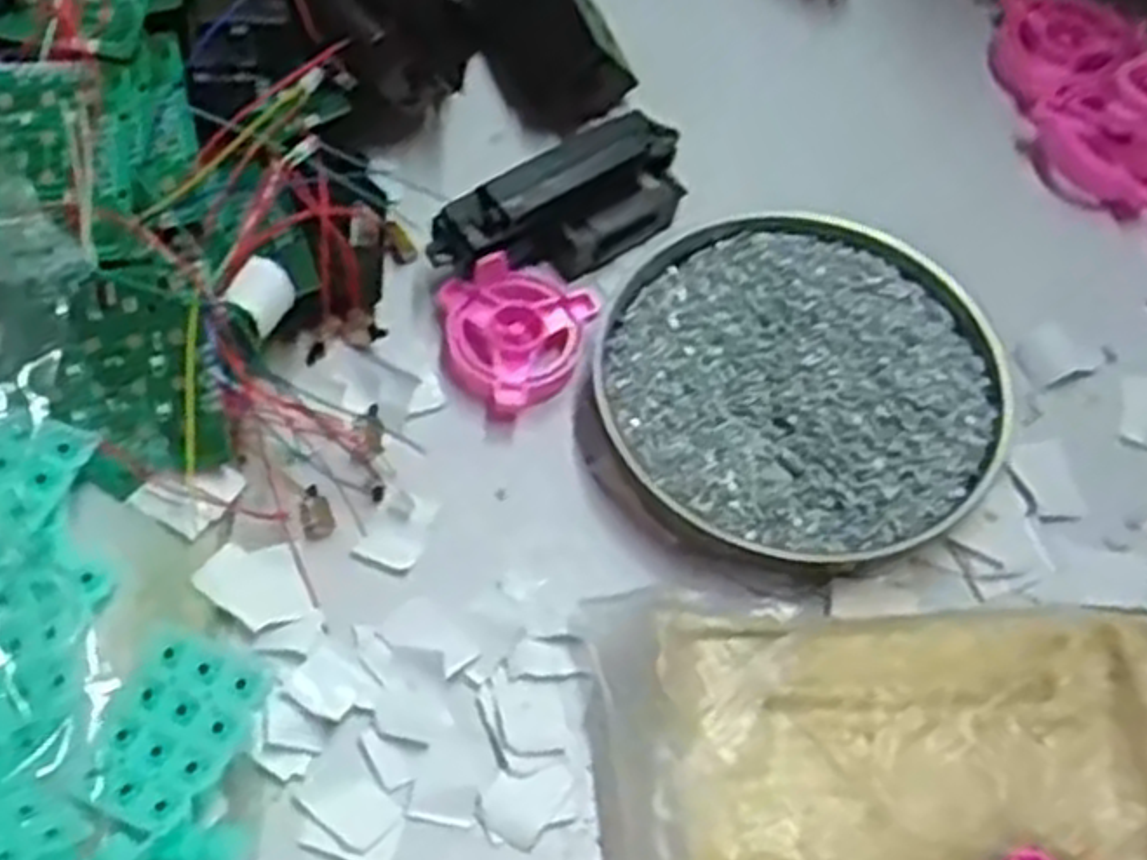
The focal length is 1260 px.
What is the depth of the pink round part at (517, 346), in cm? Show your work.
Opposite edges: (435, 296), (582, 356)
Real size ≈ 5.7 cm
Size in pixels = √((582 − 435)² + (356 − 296)²) = 159 px
Depth = focal length × real size / size in pixels = 1260 × 5.7 / 159 = 45.2 cm
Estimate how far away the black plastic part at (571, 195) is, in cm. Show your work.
Opposite edges: (432, 263), (677, 131)
Real size ≈ 10.3 cm
Size in pixels = √((677 − 432)² + (263 − 131)²) = 278 px
Depth = focal length × real size / size in pixels = 1260 × 10.3 / 278 = 46.7 cm
